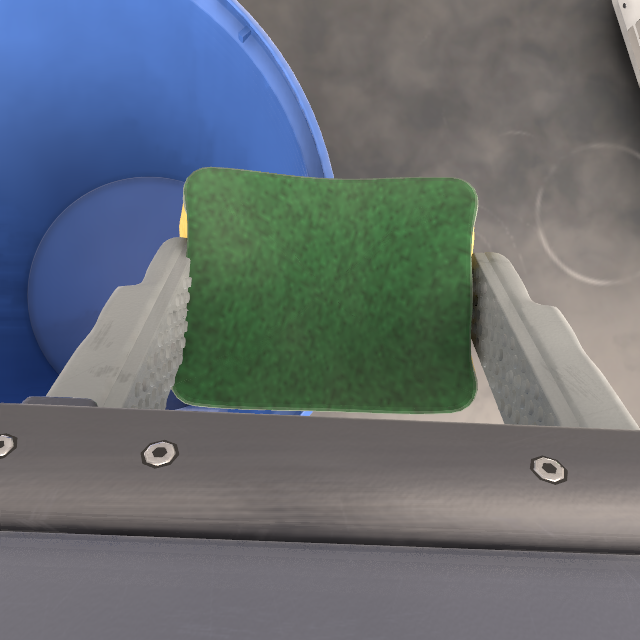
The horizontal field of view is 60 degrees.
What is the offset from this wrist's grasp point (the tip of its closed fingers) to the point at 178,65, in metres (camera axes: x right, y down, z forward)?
(-0.080, -0.123, 0.132)

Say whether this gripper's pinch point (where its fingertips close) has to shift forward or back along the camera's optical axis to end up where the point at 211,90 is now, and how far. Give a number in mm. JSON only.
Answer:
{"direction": "forward", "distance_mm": 135}

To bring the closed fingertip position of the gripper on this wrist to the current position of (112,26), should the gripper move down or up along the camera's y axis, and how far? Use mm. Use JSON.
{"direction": "up", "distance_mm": 137}

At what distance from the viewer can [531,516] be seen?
65 mm

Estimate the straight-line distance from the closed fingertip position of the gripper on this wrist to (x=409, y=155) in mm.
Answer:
364

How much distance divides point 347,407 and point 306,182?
6.4 cm

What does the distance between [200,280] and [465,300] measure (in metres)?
0.070

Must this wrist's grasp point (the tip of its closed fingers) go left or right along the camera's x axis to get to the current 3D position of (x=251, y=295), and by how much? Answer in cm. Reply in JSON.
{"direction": "left", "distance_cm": 2.3}

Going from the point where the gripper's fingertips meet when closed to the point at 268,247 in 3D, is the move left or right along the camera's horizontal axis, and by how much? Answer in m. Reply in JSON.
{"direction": "left", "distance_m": 0.019}

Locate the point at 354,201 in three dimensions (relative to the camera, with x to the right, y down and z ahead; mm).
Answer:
(10, -34, 157)

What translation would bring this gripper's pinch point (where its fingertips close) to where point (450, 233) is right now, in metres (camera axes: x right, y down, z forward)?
(0.031, -0.010, -0.014)

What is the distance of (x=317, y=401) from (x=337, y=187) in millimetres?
61

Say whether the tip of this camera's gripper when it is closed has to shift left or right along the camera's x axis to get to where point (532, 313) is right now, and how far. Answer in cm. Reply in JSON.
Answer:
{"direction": "right", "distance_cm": 4.5}

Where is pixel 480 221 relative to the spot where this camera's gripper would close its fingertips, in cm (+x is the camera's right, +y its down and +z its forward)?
(14.0, -7.5, 33.1)

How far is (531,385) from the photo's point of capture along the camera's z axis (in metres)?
0.112

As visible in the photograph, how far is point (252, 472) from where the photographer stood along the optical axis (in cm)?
6.9

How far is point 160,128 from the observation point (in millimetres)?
385

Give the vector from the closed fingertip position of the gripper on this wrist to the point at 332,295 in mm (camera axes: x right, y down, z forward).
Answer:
(-1, 6, -11)

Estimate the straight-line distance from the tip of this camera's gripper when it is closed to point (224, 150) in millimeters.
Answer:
234

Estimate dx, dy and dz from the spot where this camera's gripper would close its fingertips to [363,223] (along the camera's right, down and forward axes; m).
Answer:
(0.008, -0.014, -0.008)
